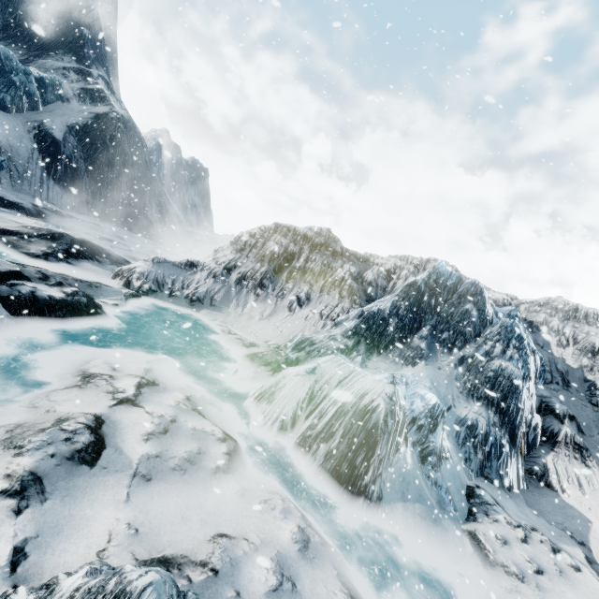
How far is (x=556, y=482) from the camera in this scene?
22.1ft

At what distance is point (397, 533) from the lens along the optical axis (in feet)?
13.7

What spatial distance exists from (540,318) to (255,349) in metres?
11.6

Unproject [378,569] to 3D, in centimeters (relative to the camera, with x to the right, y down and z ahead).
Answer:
(98, 334, 371)

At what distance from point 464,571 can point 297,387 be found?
11.4 ft

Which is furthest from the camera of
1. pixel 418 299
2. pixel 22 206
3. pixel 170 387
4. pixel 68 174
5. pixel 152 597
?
pixel 68 174

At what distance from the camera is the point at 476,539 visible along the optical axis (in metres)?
4.42

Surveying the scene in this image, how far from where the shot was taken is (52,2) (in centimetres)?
3622

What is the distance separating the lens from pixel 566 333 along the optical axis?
11.3 meters

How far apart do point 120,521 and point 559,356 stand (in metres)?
13.5

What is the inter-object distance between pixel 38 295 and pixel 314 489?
253 inches

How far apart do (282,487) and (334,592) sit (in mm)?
1572

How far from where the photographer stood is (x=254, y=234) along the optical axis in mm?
14328

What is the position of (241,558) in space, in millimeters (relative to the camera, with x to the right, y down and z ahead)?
(-529, 2380, 2754)

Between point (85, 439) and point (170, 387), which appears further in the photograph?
point (170, 387)

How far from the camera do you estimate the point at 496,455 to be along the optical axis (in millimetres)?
6602

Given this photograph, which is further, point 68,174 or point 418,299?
point 68,174

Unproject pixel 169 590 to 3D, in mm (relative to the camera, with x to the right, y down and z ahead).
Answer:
(-639, 1434, 1478)

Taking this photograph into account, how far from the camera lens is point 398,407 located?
5.33 metres

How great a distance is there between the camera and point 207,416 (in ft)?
15.9

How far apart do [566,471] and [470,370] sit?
2886mm

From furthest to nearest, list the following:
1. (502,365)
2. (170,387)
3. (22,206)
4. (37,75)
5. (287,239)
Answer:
(37,75) → (22,206) → (287,239) → (502,365) → (170,387)

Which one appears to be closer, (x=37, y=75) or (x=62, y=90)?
(x=37, y=75)
